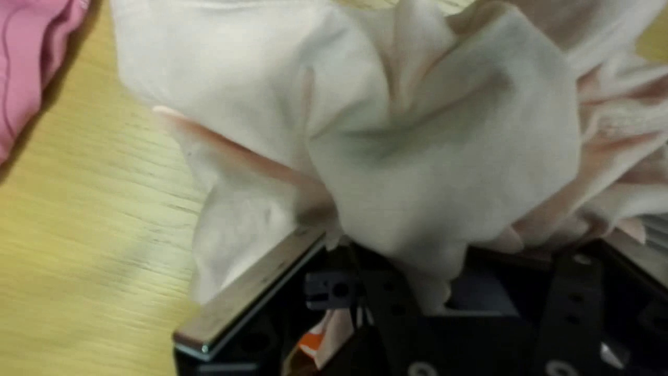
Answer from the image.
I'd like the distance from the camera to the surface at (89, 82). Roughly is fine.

18 cm

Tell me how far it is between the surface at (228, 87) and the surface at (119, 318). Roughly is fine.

15 cm

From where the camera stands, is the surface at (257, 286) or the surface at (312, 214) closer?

the surface at (257, 286)

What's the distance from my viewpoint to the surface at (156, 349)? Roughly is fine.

22 cm

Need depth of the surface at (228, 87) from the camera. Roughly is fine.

15 cm

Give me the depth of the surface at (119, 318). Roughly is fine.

21 cm

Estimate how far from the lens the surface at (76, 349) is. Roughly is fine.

21 cm

